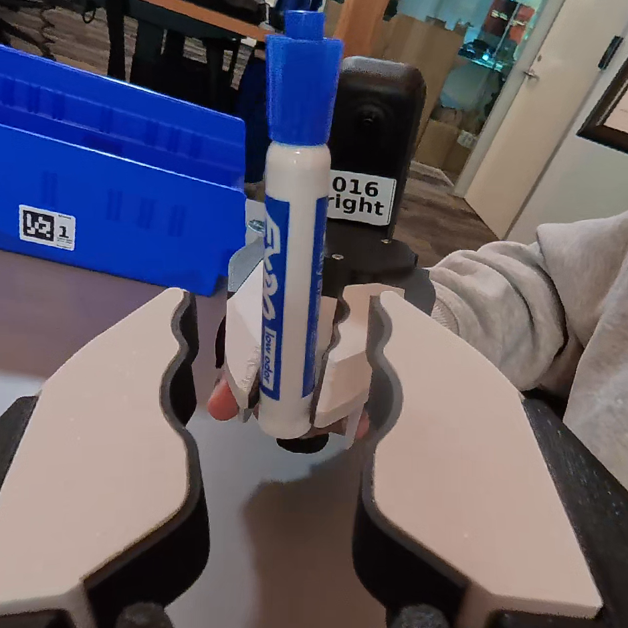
the blue bin seen at (38, 171) observed depth = 14.7 inches
the grey sleeve seen at (622, 303) compared to the spot at (544, 22), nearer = the grey sleeve seen at (622, 303)
farther item, the spot at (57, 414) vs the spot at (238, 513) = the spot at (238, 513)
the spot at (481, 212) camera distance = 152.6 inches
the spot at (64, 618) camera distance = 2.3 inches
